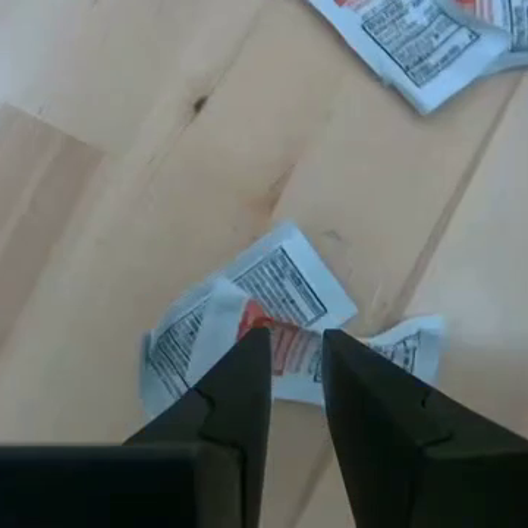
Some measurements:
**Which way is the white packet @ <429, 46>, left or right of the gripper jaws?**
Right, I think.

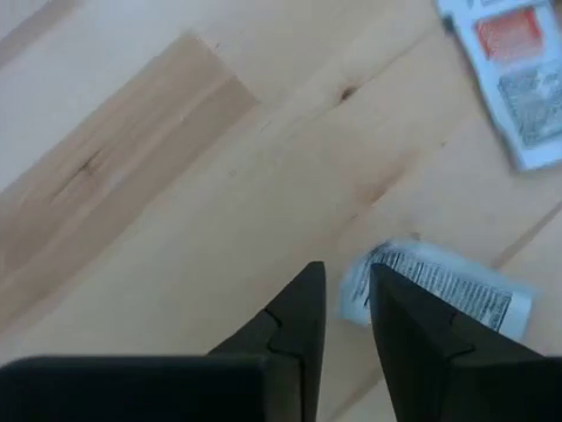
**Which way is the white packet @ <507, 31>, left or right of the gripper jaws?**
Right, I think.

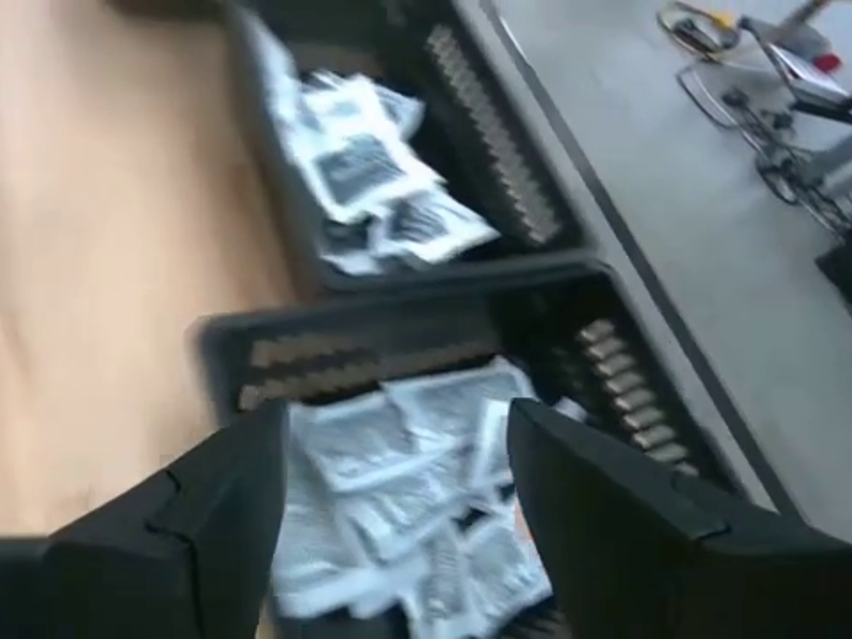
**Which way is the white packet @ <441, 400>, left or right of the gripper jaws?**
Right, I think.

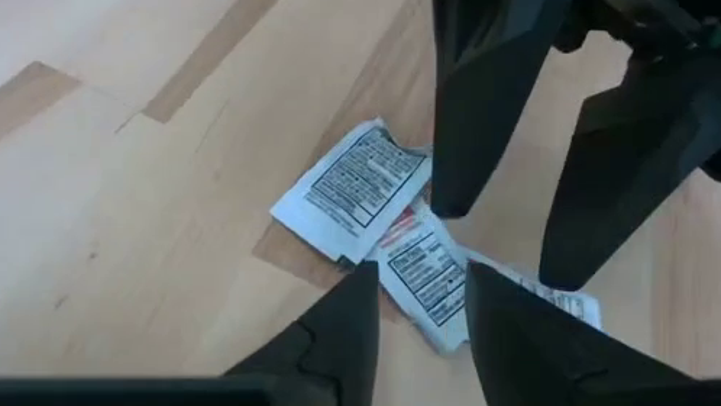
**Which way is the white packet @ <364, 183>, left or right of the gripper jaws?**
Left, I think.

